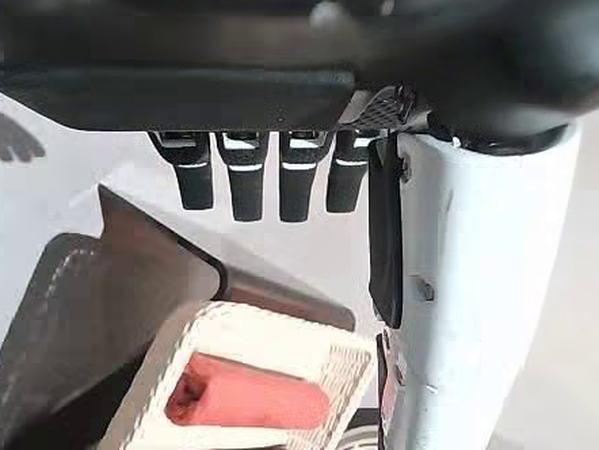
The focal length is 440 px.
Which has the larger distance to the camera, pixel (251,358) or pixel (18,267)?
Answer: Of pixel (251,358) and pixel (18,267), the one sitting further away is pixel (18,267).
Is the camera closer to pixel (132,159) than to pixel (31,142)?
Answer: no
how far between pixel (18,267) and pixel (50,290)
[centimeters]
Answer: The estimated distance from pixel (50,290) to pixel (18,267) is 3.8 centimetres.
